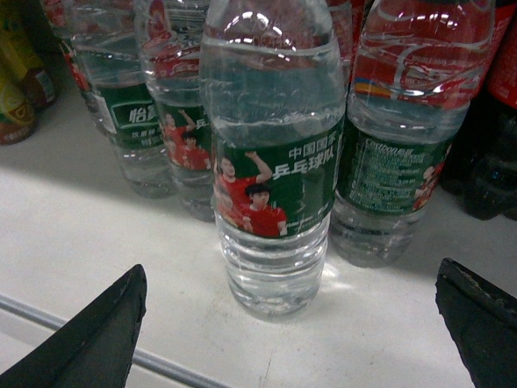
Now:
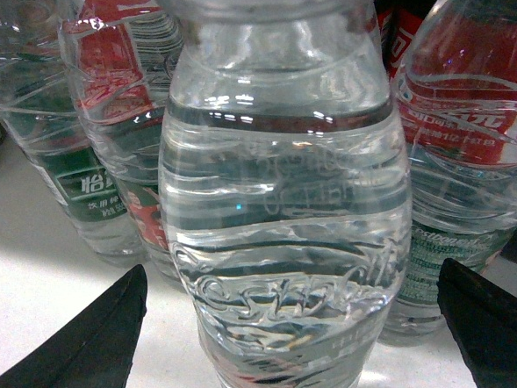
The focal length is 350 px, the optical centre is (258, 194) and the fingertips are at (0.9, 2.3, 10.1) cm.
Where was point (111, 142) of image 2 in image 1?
[160, 72]
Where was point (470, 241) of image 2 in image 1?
[407, 151]
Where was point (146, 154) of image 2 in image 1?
[184, 82]
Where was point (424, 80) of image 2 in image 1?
[375, 35]
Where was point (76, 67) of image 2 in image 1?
[145, 14]
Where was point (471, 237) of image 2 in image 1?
[408, 147]
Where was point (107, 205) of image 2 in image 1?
[146, 136]
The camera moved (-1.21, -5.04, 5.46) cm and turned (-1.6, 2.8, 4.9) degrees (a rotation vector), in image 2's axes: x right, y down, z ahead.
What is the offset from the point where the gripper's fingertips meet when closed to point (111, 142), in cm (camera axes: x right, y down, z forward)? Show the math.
In image 1: (160, 72)
Lens distortion: small
With the camera's turn undone = (160, 72) rotated by (1.6, -2.8, -4.9) degrees = (129, 69)
Parallax in y = 69 - 142 = -73 px
Pixels from centre = 69 - 194 = -125 px
Depth = (focal length × move down - pixels from centre × move ahead) / parallax = (350 × (-5.04) - (-125) × 5.46) / (-73) = (-1764 - (-682.5)) / (-73) = -1081.5 / (-73) = 14.8 cm
Right of the camera = (x - centre x) × depth / focal length = (111 - 258) × 14.8 / 350 = -6.2 cm
Down from the camera = (y - centre y) × depth / focal length = (142 - 194) × 14.8 / 350 = -2.2 cm
From the fingertips = (right, down, depth) - fingertips = (-6.2, -2.2, 14.8) - (0.9, 2.3, 10.1) = (-7.1, -4.5, 4.7) cm
Would closing now pinch that exact spot? no
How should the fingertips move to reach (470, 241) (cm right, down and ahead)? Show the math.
In image 1: (407, 151)
Lens distortion: small
With the camera's turn undone = (407, 151) rotated by (1.6, -2.8, -4.9) degrees = (383, 130)
Parallax in y = 130 - 241 = -111 px
Pixels from centre = 130 - 194 = -64 px
Depth = (focal length × move down - pixels from centre × move ahead) / parallax = (350 × (-5.04) - (-64) × 5.46) / (-111) = (-1764 - (-349.44)) / (-111) = -1414.56 / (-111) = 12.7 cm
Right of the camera = (x - centre x) × depth / focal length = (470 - 258) × 12.7 / 350 = 7.7 cm
Down from the camera = (y - centre y) × depth / focal length = (241 - 194) × 12.7 / 350 = 1.7 cm
From the fingertips = (right, down, depth) - fingertips = (7.7, 1.7, 12.7) - (0.9, 2.3, 10.1) = (6.8, -0.6, 2.6) cm
Would closing now pinch that exact spot? no
